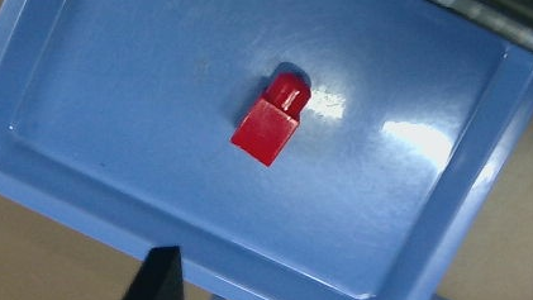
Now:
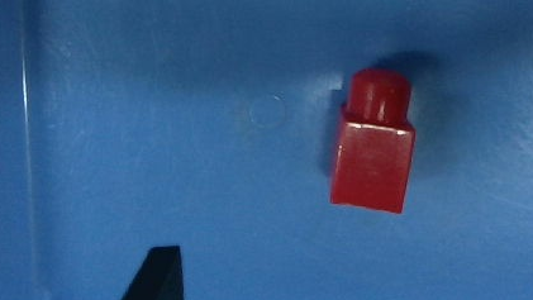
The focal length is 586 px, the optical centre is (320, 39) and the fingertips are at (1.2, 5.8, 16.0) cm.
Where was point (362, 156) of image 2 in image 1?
[261, 123]
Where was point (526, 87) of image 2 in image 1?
[381, 130]
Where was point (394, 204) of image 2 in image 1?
[266, 161]
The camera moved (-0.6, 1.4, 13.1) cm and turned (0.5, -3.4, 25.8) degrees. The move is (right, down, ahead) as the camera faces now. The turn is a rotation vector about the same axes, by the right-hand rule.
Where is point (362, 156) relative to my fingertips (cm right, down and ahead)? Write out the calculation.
Match in image 1: (261, 123)
Lens distortion: small
Without the rotation = (261, 123) rotated by (-0.5, 3.4, -25.8) degrees = (338, 137)
Disparity in x = 338 − 362 = -24 px
Pixels from centre = 338 − 320 = 18 px
Depth = (focal length × move right − pixels from centre × move ahead) / disparity = (586 × (-0.6) − 18 × 13.1) / (-24) = (-351.6 − 235.8) / (-24) = -587.4 / (-24) = 24.5 cm
Right of the camera = (x − centre x) × depth / focal length = (362 − 320) × 24.5 / 586 = 1.8 cm
Down from the camera = (y − centre y) × depth / focal length = (156 − 39) × 24.5 / 586 = 4.9 cm
Offset = (right, down, depth) − fingertips = (1.8, 4.9, 24.5) − (1.2, 5.8, 16.0) = (0.6, -0.9, 8.5) cm
Between the fingers? no
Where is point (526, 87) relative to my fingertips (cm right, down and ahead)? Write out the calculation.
Match in image 1: (381, 130)
Lens distortion: small
Without the rotation = (381, 130) rotated by (-0.5, 3.4, -25.8) degrees = (451, 92)
Disparity in x = 451 − 526 = -75 px
Pixels from centre = 451 − 320 = 131 px
Depth = (focal length × move right − pixels from centre × move ahead) / disparity = (586 × (-0.6) − 131 × 13.1) / (-75) = (-351.6 − 1716.1) / (-75) = -2067.7 / (-75) = 27.6 cm
Right of the camera = (x − centre x) × depth / focal length = (526 − 320) × 27.6 / 586 = 9.7 cm
Down from the camera = (y − centre y) × depth / focal length = (87 − 39) × 27.6 / 586 = 2.3 cm
Offset = (right, down, depth) − fingertips = (9.7, 2.3, 27.6) − (1.2, 5.8, 16.0) = (8.5, -3.5, 11.6) cm
Between the fingers? no
